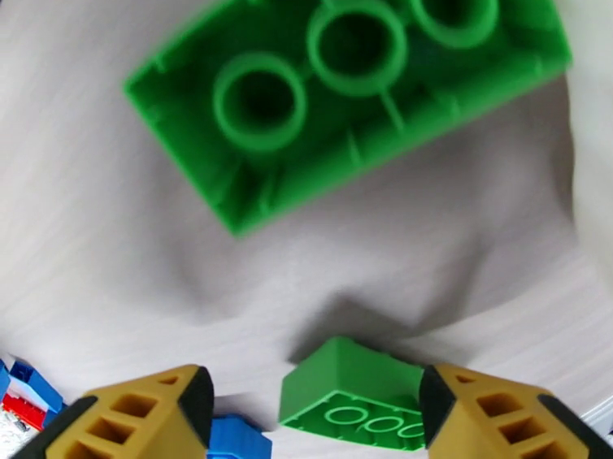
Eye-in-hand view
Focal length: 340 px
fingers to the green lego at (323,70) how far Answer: 84 millimetres
